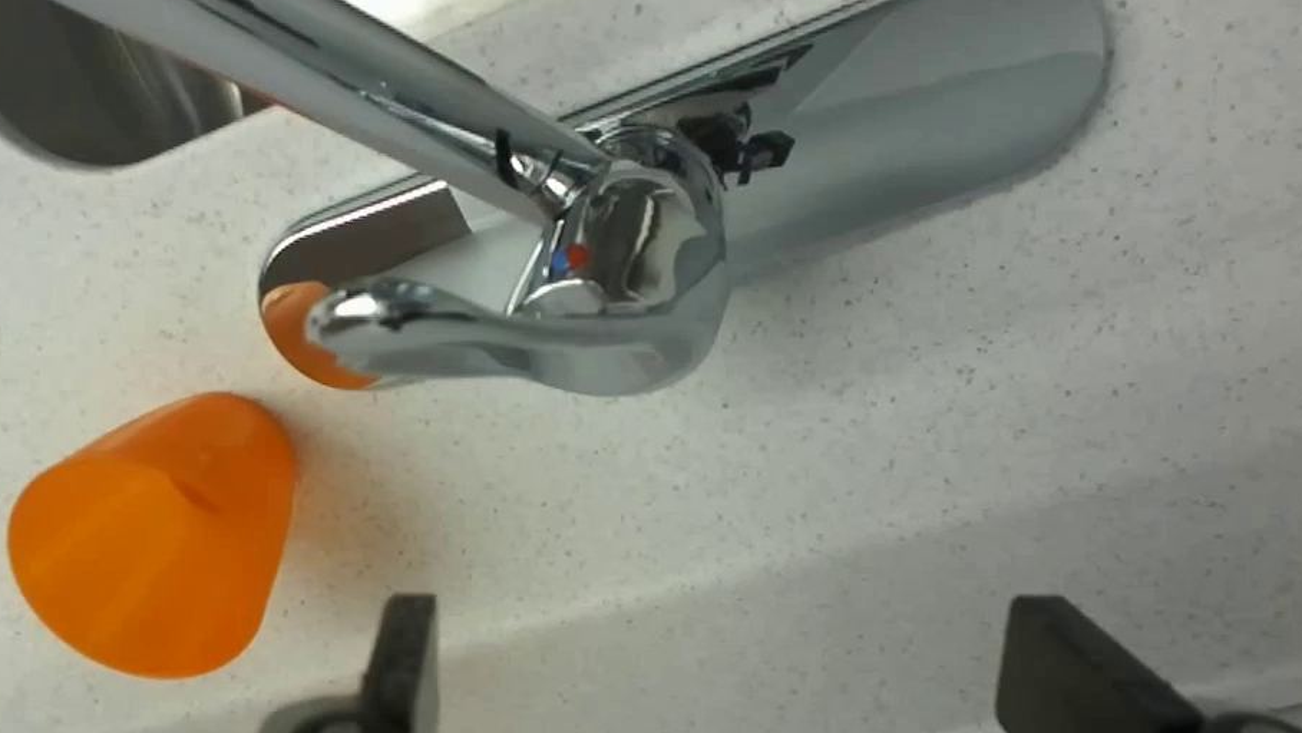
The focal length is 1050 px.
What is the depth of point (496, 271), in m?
0.33
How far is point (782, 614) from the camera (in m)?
0.35
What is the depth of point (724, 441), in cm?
35.1
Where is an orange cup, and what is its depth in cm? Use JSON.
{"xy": [161, 542], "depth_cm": 36.1}
